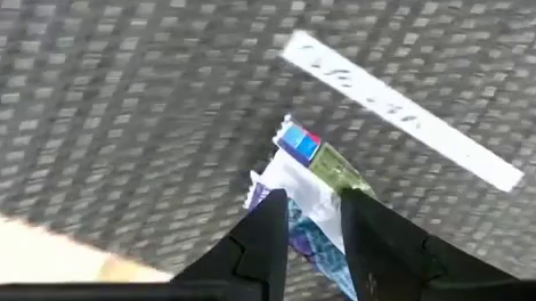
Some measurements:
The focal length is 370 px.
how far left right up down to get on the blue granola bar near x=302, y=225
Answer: 2 millimetres left, 11 millimetres down
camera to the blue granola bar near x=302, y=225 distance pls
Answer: 116 millimetres
